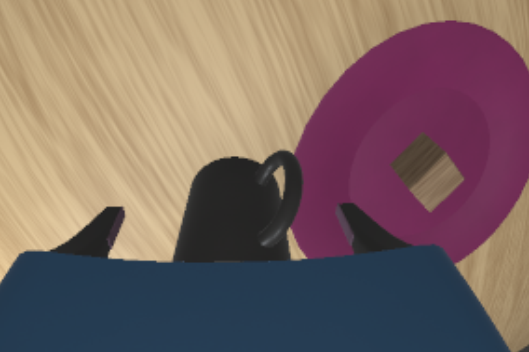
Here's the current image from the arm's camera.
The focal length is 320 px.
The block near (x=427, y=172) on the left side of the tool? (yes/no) no
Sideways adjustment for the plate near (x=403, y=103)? right: 12.9 cm
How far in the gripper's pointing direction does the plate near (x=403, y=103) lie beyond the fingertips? 10.0 cm
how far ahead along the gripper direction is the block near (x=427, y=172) 6.2 cm
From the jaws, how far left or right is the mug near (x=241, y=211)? right: 0.7 cm
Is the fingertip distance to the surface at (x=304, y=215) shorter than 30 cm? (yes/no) yes
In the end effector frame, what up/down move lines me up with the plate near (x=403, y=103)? up: 1.7 cm
